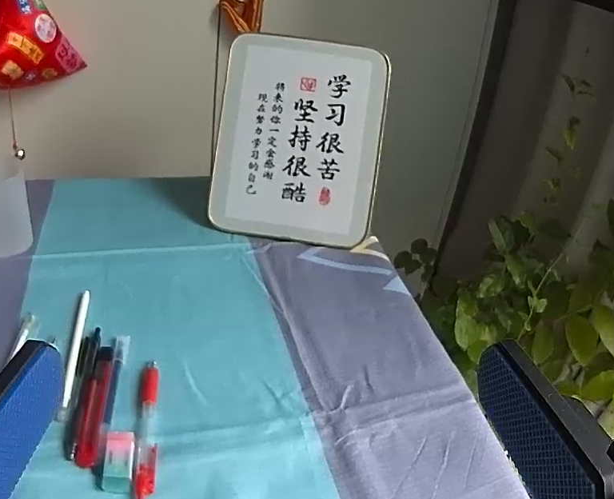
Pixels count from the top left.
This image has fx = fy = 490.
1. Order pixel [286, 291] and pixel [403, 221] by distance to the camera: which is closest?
pixel [286, 291]
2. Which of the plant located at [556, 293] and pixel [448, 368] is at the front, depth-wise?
pixel [448, 368]
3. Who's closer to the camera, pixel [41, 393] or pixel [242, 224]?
pixel [41, 393]
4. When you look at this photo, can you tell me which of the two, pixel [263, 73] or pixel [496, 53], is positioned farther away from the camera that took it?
pixel [496, 53]
